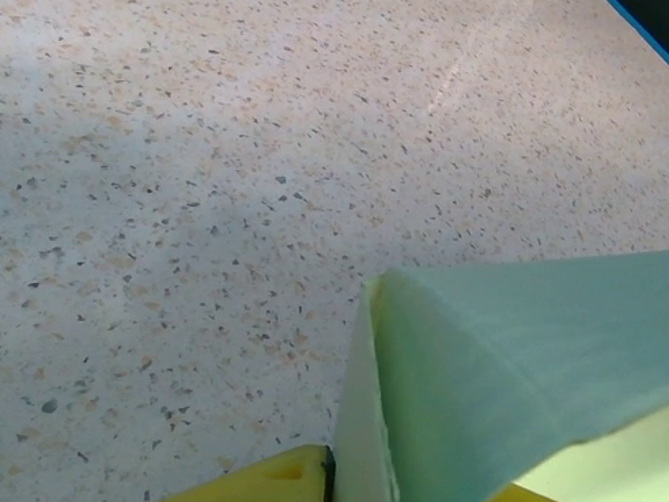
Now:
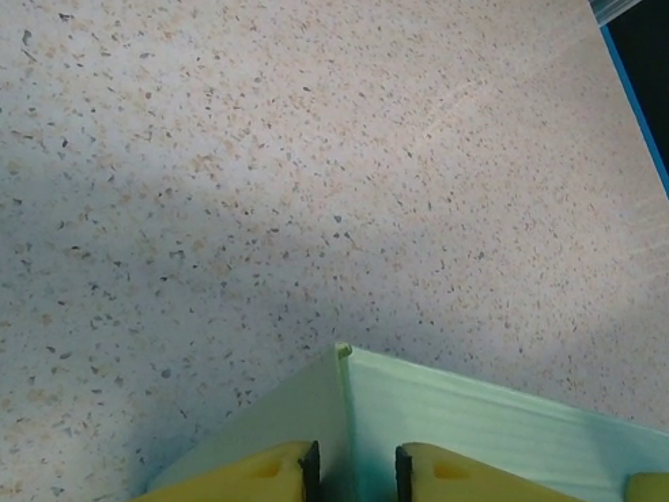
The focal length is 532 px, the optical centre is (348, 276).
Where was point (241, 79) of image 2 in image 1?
[123, 52]
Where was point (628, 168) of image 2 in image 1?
[645, 79]
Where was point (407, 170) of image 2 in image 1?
[365, 116]
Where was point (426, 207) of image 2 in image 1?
[400, 151]
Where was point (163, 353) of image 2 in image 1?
[44, 379]
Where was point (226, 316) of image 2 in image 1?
[137, 316]
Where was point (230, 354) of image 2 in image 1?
[149, 364]
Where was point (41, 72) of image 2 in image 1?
out of view
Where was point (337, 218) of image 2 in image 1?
[281, 179]
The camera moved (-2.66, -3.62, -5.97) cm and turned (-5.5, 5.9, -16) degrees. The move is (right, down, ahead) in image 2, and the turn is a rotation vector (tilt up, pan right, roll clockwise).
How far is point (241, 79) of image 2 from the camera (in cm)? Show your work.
Match in image 1: (123, 52)
Lens distortion: small
With the camera's turn undone = (123, 52) rotated by (5.5, -5.9, 16) degrees = (128, -91)
Parallax in y = -91 - 79 = -170 px
Pixels from centre = -91 - 276 = -367 px
Depth = (focal length * move down - pixels from centre * move ahead) / parallax = (532 * (-3.62) - (-367) * (-5.97)) / (-170) = (-1925.84 - 2190.99) / (-170) = -4116.83 / (-170) = 24.2 cm
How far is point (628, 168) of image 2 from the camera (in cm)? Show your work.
Match in image 1: (645, 79)
Lens distortion: small
With the camera's turn undone = (645, 79) rotated by (5.5, -5.9, 16) degrees = (633, 114)
Parallax in y = 114 - 168 = -54 px
Pixels from centre = 114 - 276 = -162 px
Depth = (focal length * move down - pixels from centre * move ahead) / parallax = (532 * (-3.62) - (-162) * (-5.97)) / (-54) = (-1925.84 - 967.14) / (-54) = -2892.98 / (-54) = 53.6 cm
